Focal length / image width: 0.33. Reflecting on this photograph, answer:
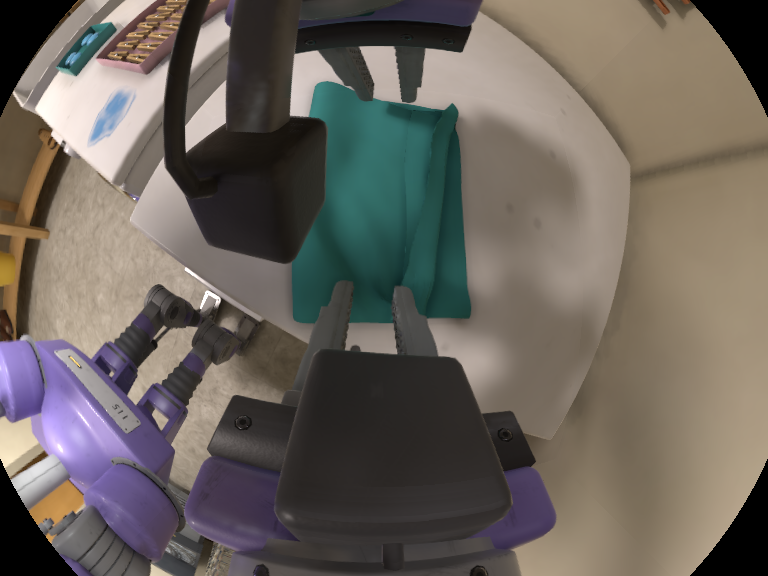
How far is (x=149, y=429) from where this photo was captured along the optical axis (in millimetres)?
258

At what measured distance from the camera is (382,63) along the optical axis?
0.647 feet

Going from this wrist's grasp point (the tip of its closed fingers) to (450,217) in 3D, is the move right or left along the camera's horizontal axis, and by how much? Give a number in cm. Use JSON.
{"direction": "right", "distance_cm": 6.7}

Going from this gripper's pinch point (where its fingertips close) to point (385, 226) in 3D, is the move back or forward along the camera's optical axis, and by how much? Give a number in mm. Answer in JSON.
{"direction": "forward", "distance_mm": 34}

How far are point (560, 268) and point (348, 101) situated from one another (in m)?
0.292

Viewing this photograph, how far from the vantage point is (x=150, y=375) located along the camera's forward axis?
843 millimetres

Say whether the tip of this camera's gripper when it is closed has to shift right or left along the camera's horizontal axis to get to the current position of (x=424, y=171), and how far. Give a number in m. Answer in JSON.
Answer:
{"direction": "right", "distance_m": 0.042}

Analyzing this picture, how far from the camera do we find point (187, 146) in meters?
0.162

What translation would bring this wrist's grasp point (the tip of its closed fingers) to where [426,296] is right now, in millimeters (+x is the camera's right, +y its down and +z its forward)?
(40, 2, 27)

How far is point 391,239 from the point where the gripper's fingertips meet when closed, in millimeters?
58

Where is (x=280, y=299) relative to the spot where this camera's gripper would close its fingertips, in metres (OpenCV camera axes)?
(-0.075, 0.005, 0.023)

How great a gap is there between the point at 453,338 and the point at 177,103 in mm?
236

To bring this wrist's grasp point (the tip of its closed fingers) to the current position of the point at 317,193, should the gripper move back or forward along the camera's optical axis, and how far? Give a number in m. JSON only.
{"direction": "back", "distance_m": 0.118}

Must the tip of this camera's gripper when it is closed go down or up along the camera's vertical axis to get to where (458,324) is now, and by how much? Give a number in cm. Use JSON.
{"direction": "down", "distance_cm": 2.9}

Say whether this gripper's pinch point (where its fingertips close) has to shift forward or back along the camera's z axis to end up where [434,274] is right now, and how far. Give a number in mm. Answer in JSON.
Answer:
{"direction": "forward", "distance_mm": 35}

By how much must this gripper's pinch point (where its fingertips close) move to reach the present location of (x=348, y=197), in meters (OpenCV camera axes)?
(-0.021, -0.077, 0.025)

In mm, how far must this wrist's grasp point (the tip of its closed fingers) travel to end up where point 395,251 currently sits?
53

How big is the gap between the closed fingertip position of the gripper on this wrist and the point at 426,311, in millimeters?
61

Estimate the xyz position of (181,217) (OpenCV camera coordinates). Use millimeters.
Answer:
(-179, -62, 167)

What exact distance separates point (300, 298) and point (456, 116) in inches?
8.64
